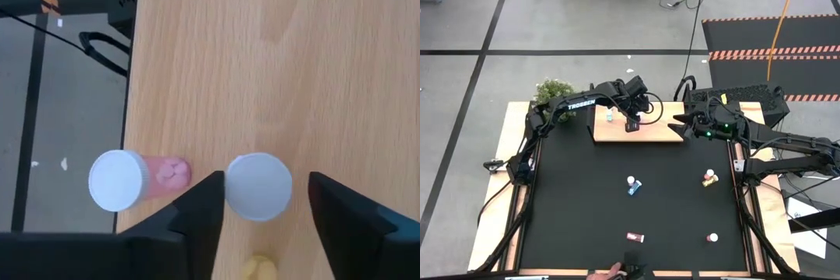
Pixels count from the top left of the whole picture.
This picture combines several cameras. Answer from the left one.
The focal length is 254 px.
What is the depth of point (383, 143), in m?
0.149
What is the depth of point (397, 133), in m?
0.149
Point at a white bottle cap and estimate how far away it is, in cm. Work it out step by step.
Location: (258, 186)
Edge pixels: (258, 153), (258, 221)
Size in the image = 221 − 153 = 68 px
Actual size ≈ 2.7 cm
Distance = focal length × actual size ÷ size in the image = 254 × 2.7 ÷ 68 = 10.1 cm
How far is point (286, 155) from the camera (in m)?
0.158
